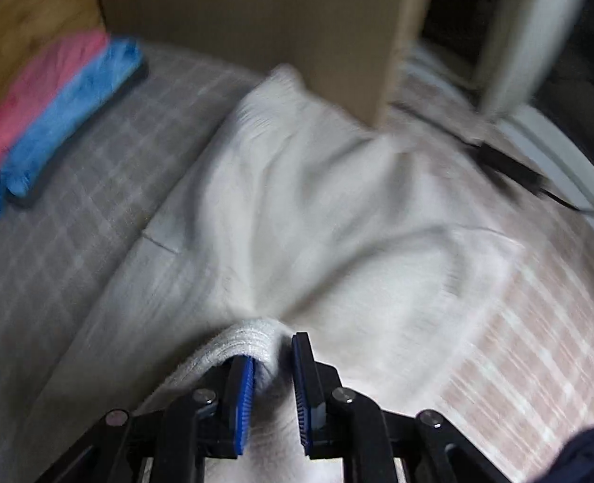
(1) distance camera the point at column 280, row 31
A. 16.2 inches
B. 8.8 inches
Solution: B. 8.8 inches
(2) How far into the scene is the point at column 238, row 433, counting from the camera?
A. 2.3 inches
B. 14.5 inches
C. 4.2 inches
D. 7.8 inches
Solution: A. 2.3 inches
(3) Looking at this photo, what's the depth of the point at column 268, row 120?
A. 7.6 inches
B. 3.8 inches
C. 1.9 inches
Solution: A. 7.6 inches
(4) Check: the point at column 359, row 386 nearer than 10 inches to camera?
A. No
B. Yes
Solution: B. Yes
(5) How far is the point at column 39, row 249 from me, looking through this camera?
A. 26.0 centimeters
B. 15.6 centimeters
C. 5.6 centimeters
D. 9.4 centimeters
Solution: B. 15.6 centimeters
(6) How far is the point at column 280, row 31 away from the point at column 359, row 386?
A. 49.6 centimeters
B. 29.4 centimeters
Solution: B. 29.4 centimeters
